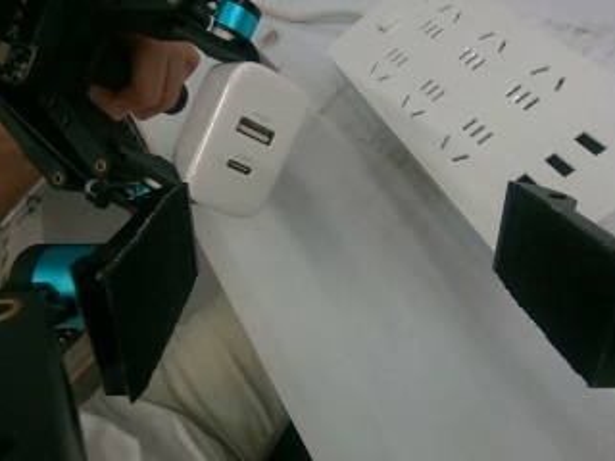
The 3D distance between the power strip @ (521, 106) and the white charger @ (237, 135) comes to 13.8 centimeters.
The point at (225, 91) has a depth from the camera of 13.4 centimeters.
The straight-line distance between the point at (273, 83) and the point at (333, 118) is 18.0 centimeters.
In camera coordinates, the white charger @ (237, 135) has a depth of 13.9 centimeters.
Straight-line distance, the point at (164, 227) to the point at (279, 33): 36.9 centimeters.
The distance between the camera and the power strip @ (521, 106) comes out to 19.3 centimeters.
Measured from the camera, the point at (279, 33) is 41.0 centimeters away.
